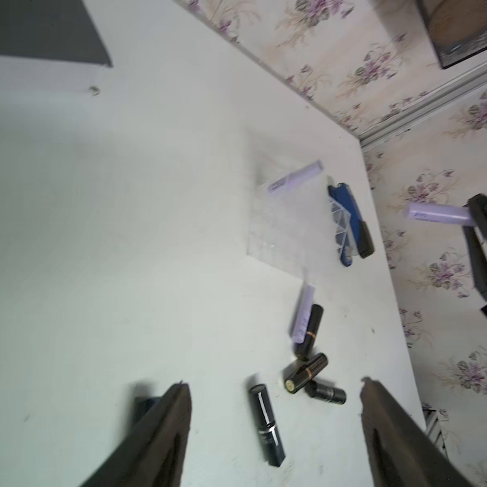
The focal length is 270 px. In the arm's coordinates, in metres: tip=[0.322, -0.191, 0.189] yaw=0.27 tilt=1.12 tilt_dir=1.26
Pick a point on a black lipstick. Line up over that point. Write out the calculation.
Black lipstick: at (260, 398)
Where the gripper would land: (97, 375)
Gap right in the image ≈ 0.155 m
Gap up in the image ≈ -0.025 m
Image right, in the arm's axes = (cos(yaw), sin(yaw)) = (cos(0.27), sin(0.27)) = (0.964, 0.267)
Image up, in the arm's axes = (-sin(yaw), cos(yaw)) = (-0.267, 0.964)
Move = gap right × image right + gap up × image up = 0.155 × (0.964, 0.267) + (-0.025) × (-0.267, 0.964) = (0.156, 0.017) m
Target = tip + move = (0.322, -0.191) + (0.156, 0.017) = (0.478, -0.174) m
Length of the move = √(0.156² + 0.017²) = 0.157 m
Lined up before moving (within 0.02 m)? 0.157 ≥ 0.02, so no
